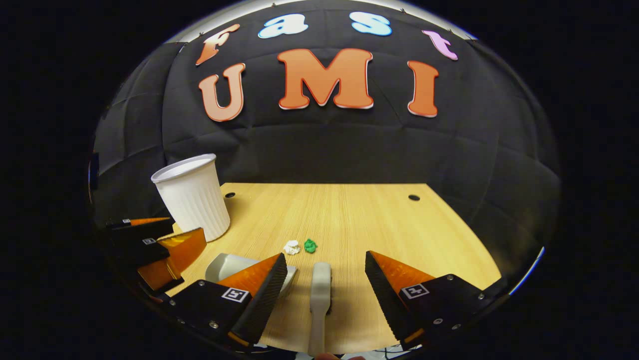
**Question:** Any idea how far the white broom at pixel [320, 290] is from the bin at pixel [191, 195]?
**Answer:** They're about 0.375 meters apart.

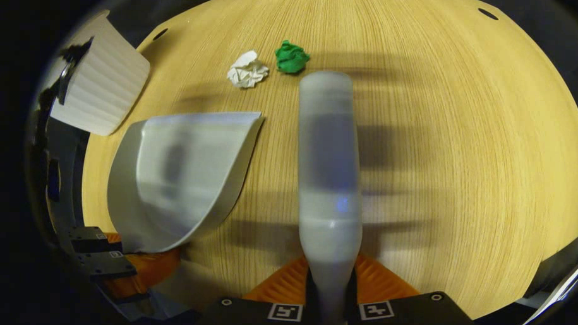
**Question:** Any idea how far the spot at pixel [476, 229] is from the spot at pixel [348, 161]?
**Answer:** They're about 0.151 meters apart.

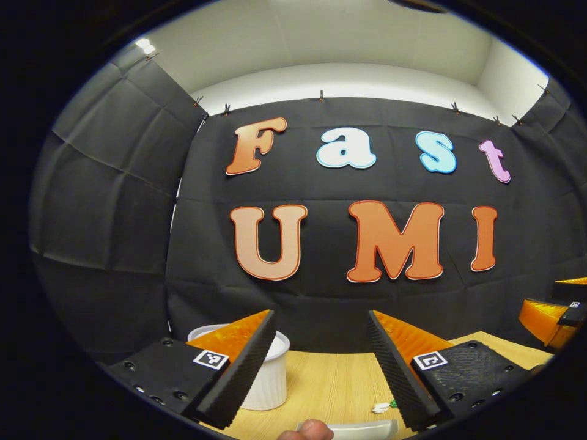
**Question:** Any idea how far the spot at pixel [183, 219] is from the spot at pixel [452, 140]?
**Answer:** They're about 1.091 meters apart.

